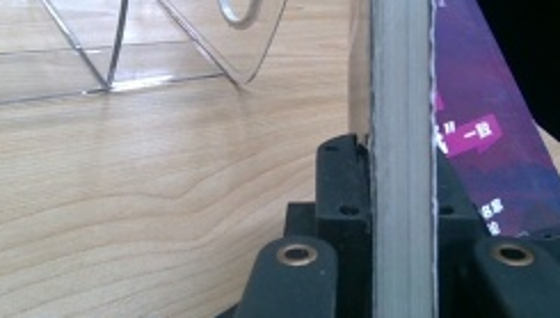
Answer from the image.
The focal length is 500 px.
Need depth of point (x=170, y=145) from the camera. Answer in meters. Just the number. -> 0.263
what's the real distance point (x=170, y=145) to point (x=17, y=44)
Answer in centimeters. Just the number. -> 10.5
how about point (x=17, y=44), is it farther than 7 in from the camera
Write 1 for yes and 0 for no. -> 1
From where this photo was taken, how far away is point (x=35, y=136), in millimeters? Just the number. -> 239
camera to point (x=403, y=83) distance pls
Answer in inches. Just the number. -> 2.7
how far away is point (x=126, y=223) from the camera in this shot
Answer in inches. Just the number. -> 8.7
